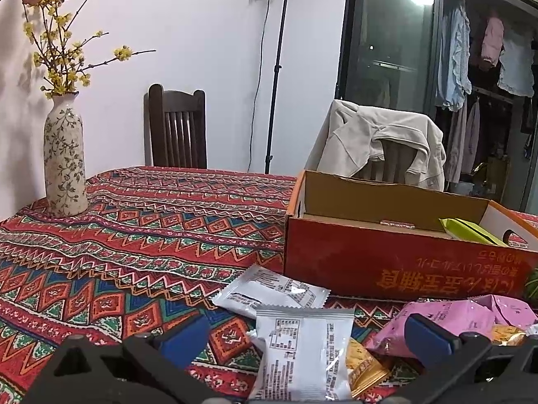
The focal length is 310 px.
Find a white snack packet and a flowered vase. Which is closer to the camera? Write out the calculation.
White snack packet: pixel (303, 354), depth ≈ 17.0 cm
Flowered vase: pixel (65, 159), depth ≈ 34.3 cm
Compare the depths: 17.0 < 34.3
Closer: white snack packet
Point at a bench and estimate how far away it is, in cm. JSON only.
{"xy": [104, 255], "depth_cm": 28.6}
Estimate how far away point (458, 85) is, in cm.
219.6
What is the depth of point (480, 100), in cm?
283.4
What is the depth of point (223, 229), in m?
0.40
